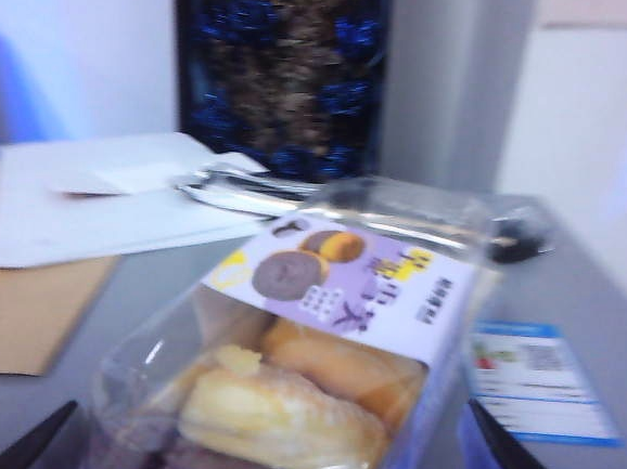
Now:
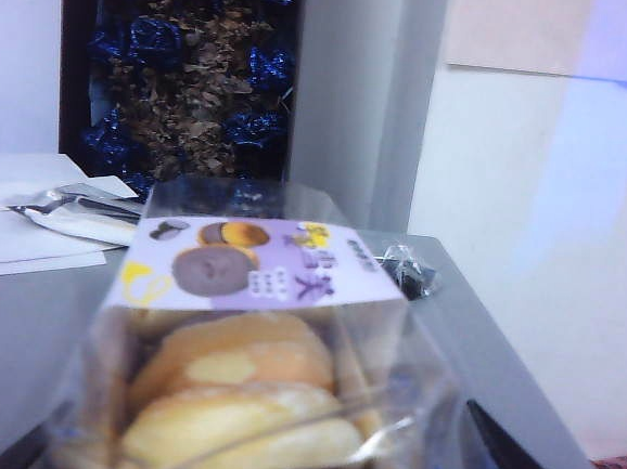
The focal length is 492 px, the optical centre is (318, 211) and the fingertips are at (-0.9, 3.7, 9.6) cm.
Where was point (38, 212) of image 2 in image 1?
[196, 189]
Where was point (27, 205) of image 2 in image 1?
[184, 184]
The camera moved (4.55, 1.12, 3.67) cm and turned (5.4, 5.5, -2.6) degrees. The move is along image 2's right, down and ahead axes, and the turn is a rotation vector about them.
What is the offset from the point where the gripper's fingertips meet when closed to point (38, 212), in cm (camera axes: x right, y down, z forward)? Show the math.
Same point in image 1: (196, 189)
Lens distortion: small
Corrected for the turn = (196, 189) rotated by (-5.4, -5.5, 2.6) degrees = (145, 229)
Disparity in x = 145 - 38 = 107 px
Pixels from centre = 145 - 318 = -173 px
Depth = (focal length * move right - pixels from centre * move ahead) / disparity = (492 * 4.55 - (-173) * 3.67) / 107 = (2238.6 - (-634.91)) / 107 = 2873.51 / 107 = 26.9 cm
Right of the camera = (x - centre x) * depth / focal length = (38 - 318) * 26.9 / 492 = -15.3 cm
Down from the camera = (y - centre y) * depth / focal length = (212 - 211) * 26.9 / 492 = 0.1 cm
From the fingertips = (right, down, depth) - fingertips = (-15.3, 0.1, 26.9) - (-0.9, 3.7, 9.6) = (-14.4, -3.6, 17.3) cm
Is that point where the fingertips would close? no
